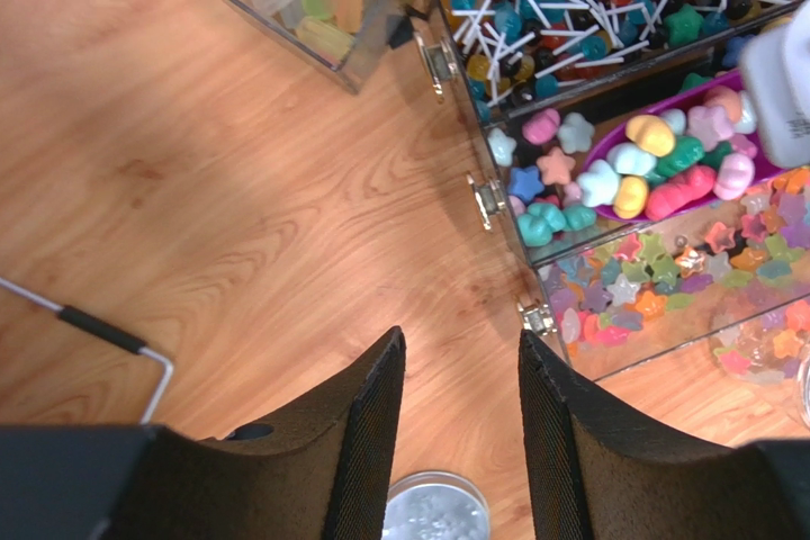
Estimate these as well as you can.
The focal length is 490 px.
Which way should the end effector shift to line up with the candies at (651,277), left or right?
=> right
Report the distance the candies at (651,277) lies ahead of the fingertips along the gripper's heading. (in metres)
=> 0.127
